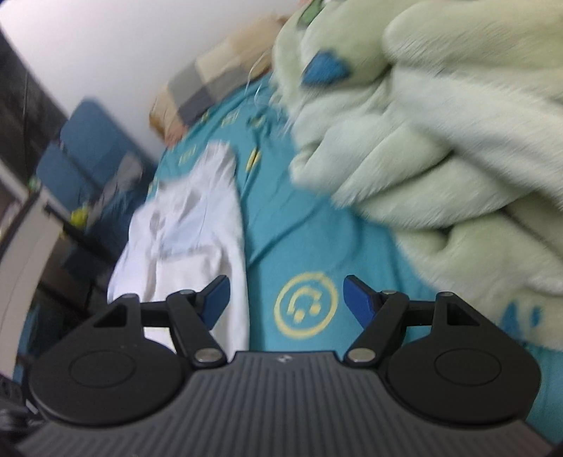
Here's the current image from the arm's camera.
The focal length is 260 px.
range to pixel (339, 31):
198 millimetres
range to the teal sheet @ (302, 232):
353 millimetres
range to the checked pillow @ (211, 91):
924 millimetres
range to pixel (491, 110):
97 millimetres
range to pixel (258, 50):
894 millimetres
